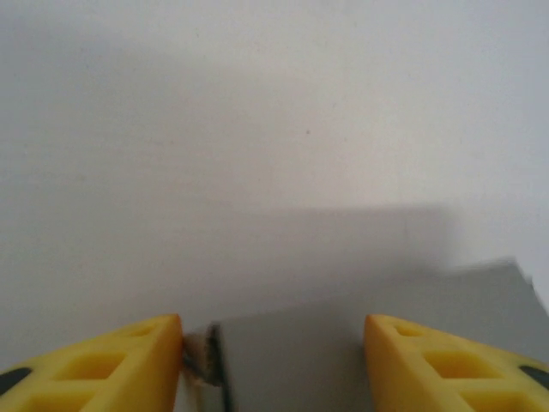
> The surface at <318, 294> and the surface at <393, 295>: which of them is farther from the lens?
surface at <318, 294>
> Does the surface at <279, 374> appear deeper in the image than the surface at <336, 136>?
nope
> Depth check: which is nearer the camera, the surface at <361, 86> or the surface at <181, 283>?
surface at <181, 283>
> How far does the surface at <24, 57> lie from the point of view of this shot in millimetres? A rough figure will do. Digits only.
91
